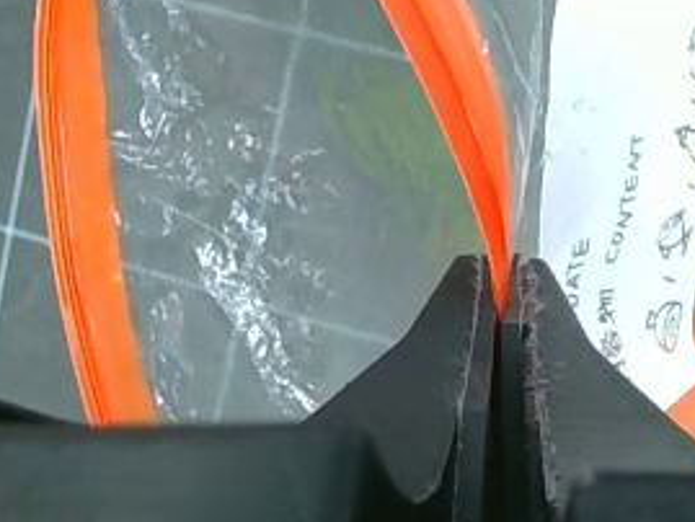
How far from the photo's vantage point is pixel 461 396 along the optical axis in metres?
0.092

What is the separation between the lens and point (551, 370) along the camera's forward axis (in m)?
0.098

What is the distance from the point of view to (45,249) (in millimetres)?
438

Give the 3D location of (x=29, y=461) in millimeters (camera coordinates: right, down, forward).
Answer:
(-11, 7, 37)

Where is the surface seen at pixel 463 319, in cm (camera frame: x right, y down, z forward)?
(1.3, 0.6, 11.4)

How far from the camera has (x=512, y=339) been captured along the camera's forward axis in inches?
4.28

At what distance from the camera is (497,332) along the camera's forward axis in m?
0.111

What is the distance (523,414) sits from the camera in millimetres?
90

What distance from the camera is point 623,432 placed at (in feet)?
0.271

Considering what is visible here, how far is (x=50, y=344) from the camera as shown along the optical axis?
0.446 metres

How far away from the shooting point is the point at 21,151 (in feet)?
1.427

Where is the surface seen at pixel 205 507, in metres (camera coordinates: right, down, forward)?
(-0.004, 0.008, 0.035)

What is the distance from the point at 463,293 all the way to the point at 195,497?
0.297 feet
